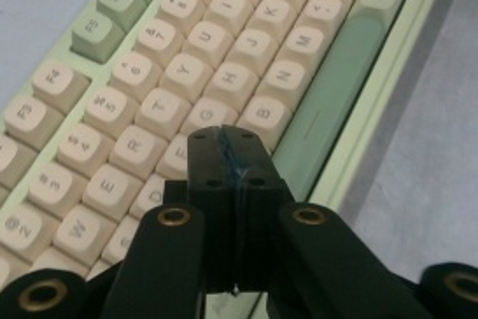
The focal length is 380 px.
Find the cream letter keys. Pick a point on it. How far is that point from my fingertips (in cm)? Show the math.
Where the fingertips would meet: pixel (216, 168), depth ≈ 10.8 cm
Cream letter keys: pixel (93, 132), depth ≈ 14.6 cm
Ahead = object depth - fingertip depth = 14.6 - 10.8 = 3.8 cm
Right of the fingertips ≈ -4.6 cm
Down from the fingertips ≈ -1.5 cm
Straight-line distance = √(ahead² + right² + down²) = √(3.8² + (-4.6)² + (-1.5)²) = 6.2 cm
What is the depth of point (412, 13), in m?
0.162
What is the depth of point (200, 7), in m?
0.166
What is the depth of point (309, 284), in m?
0.065
